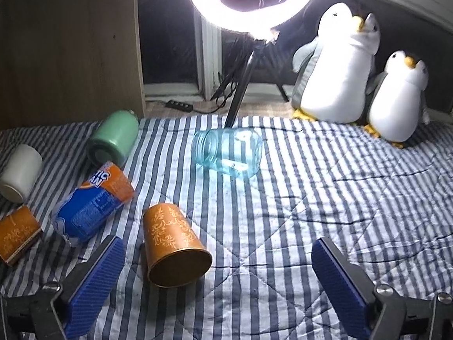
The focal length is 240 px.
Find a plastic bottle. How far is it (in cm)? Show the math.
Pixel: (234, 152)
Endpoints: (192, 151), (262, 153)
Size in the image = sqrt((262 - 192)^2 + (153 - 151)^2) = 70 px
Physical size: about 11.0 cm
Distance = focal length * physical size / size in the image = 240 * 11.0 / 70 = 37.7 cm
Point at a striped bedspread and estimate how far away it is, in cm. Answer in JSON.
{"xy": [256, 334], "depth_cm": 22.3}
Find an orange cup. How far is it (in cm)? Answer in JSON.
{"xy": [164, 239], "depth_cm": 24.5}
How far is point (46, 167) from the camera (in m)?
0.418
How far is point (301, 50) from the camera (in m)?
0.479
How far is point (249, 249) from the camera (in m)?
0.301
